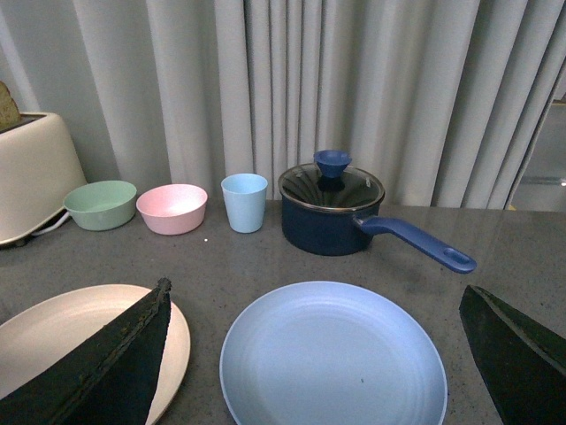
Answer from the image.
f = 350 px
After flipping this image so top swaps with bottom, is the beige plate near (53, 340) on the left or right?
left
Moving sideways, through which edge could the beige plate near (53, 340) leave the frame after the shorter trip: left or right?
left
